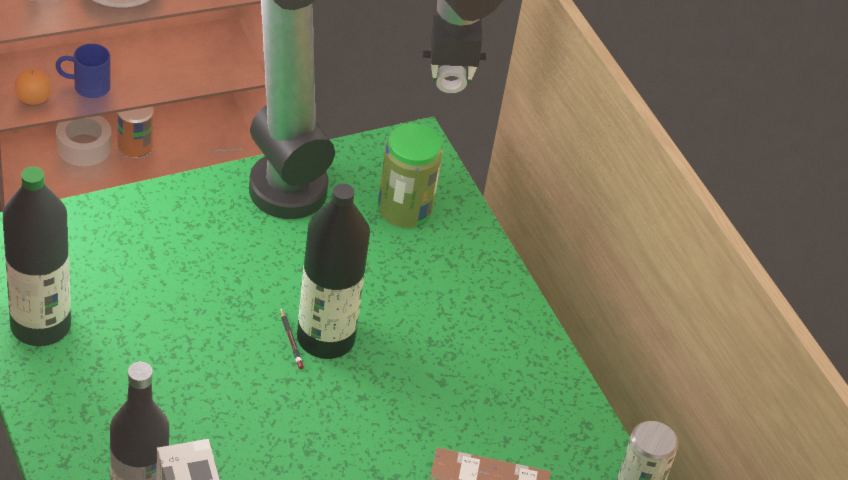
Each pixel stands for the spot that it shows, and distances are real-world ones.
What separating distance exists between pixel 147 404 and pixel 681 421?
902 mm

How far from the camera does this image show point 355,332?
2.754 metres

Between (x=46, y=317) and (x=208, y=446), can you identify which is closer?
(x=208, y=446)

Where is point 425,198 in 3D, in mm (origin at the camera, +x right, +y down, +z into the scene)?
(2, -65, 2910)

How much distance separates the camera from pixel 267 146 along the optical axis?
286.6cm

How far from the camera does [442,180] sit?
3035mm

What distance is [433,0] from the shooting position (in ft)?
14.423

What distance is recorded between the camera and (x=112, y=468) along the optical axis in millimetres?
2439

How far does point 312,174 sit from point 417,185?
164mm

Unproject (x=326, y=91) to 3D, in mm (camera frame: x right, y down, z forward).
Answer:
(-216, -330, 4140)

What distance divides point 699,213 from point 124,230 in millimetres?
884

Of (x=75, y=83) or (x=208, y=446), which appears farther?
(x=75, y=83)

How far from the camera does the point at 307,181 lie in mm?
2897

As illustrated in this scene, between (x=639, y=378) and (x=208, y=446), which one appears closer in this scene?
(x=208, y=446)

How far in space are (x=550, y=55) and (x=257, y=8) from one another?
0.961 metres

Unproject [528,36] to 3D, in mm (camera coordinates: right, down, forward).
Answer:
(171, -332, 3047)

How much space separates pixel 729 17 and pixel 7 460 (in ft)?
6.806

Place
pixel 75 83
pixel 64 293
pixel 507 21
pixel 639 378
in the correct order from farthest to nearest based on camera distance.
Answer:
pixel 507 21 > pixel 75 83 > pixel 639 378 > pixel 64 293

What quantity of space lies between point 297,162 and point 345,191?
0.310 m

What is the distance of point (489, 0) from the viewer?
9.215ft

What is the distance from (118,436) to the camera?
2.379 m

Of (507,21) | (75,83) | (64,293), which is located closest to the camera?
(64,293)

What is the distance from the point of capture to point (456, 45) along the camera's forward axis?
290.2 centimetres
